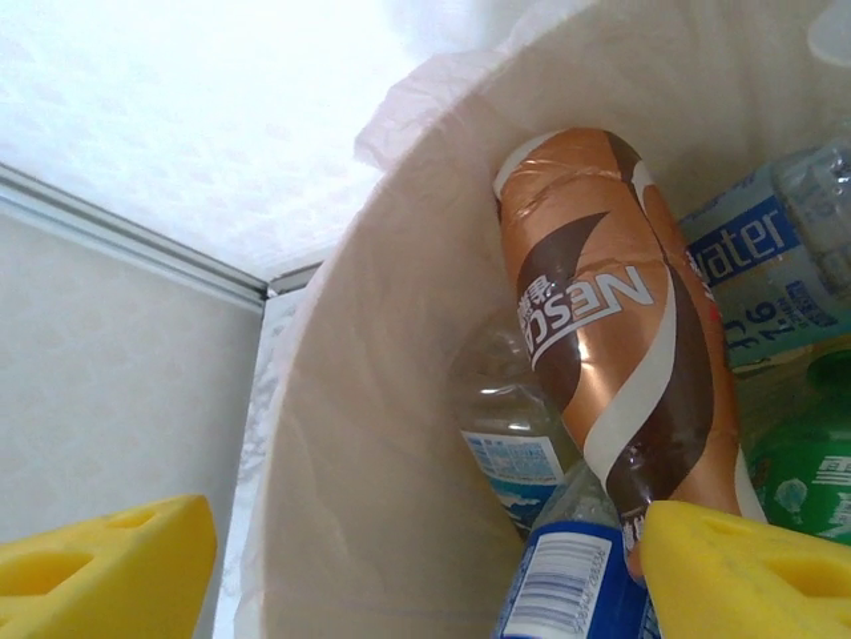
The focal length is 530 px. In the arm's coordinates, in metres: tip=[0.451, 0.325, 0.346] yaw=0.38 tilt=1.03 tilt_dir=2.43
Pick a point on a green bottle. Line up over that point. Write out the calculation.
Green bottle: at (802, 459)
Spot straight below the gripper: (600, 543)
Offset right in the image ≈ 0.053 m
Offset up in the image ≈ 0.022 m
Image right, in the arm's axes = (cos(yaw), sin(yaw)) = (cos(0.38), sin(0.38)) = (0.929, 0.371)
Image up, in the arm's axes = (-sin(yaw), cos(yaw)) = (-0.371, 0.929)
Move = offset right × image right + offset up × image up = 0.053 × (0.929, 0.371) + 0.022 × (-0.371, 0.929) = (0.041, 0.040) m
Target = tip + move = (0.451, 0.325) + (0.041, 0.040) = (0.492, 0.365) m
Distance to move = √(0.041² + 0.040²) = 0.057 m
Lined up to begin with (within 0.02 m)? 0.057 ≥ 0.02, so no
